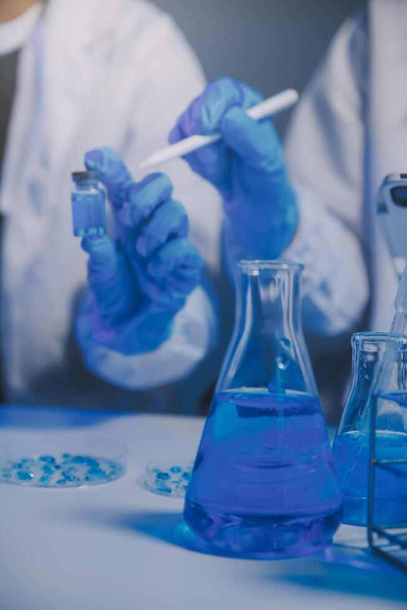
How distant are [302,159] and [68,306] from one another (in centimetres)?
60

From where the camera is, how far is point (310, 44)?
1474 millimetres

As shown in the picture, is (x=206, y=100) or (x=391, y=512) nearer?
(x=391, y=512)

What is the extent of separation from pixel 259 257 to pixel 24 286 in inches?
23.4

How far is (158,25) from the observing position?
1.52 metres

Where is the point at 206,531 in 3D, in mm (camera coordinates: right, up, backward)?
(2, -164, -481)

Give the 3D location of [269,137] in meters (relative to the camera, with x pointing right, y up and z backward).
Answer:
(0.10, 0.25, -1.01)

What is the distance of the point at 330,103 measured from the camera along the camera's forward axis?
55.9 inches

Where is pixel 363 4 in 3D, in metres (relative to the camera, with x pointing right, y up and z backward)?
(0.35, 0.65, -1.44)

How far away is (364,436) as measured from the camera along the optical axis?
0.55 metres

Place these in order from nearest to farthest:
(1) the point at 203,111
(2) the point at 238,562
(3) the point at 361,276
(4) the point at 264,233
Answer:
(2) the point at 238,562 → (1) the point at 203,111 → (4) the point at 264,233 → (3) the point at 361,276

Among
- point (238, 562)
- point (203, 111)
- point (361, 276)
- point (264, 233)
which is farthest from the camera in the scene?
point (361, 276)

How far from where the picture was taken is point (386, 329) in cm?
135

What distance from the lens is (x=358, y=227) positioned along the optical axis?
1.41m

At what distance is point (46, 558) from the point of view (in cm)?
50

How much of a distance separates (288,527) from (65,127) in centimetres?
126

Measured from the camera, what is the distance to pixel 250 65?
4.91ft

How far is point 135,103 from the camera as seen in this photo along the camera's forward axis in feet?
4.88

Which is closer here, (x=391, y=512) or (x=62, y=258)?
(x=391, y=512)

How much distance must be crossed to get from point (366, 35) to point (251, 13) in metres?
0.26

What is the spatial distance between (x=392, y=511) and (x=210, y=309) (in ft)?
2.97

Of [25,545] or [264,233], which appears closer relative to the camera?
[25,545]

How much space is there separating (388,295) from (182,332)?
16.4 inches
